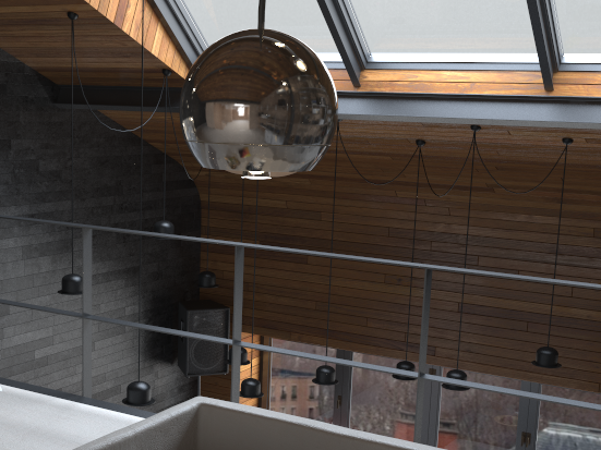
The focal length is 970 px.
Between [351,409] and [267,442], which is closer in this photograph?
[267,442]

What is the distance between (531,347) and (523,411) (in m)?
0.88

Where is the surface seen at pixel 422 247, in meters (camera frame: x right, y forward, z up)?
(1.12, 8.98, -0.22)

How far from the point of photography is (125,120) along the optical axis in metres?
8.60

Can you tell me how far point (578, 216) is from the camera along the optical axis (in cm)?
818

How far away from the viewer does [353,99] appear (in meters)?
6.79

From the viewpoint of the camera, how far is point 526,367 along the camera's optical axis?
8612 millimetres

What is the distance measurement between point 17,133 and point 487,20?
3.74 metres

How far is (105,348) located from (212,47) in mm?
8258

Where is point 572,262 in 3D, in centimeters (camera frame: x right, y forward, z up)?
(230, 836, -32)

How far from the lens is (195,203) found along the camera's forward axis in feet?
32.7

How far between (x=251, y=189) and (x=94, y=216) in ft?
5.73

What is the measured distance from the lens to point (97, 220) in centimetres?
860

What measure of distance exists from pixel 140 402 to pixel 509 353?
13.0ft

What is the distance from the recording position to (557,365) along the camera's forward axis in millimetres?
6977

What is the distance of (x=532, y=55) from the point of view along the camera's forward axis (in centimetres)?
628

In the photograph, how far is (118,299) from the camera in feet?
29.4

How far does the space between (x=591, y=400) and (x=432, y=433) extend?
1.59m

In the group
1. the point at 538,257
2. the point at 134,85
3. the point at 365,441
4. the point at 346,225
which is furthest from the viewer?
the point at 346,225

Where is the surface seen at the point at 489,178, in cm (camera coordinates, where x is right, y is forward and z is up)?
(153, 803, 38)

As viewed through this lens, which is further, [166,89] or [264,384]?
[264,384]

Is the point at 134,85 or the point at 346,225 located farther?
the point at 346,225

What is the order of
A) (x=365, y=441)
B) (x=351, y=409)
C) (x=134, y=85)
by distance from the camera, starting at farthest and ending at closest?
1. (x=351, y=409)
2. (x=134, y=85)
3. (x=365, y=441)
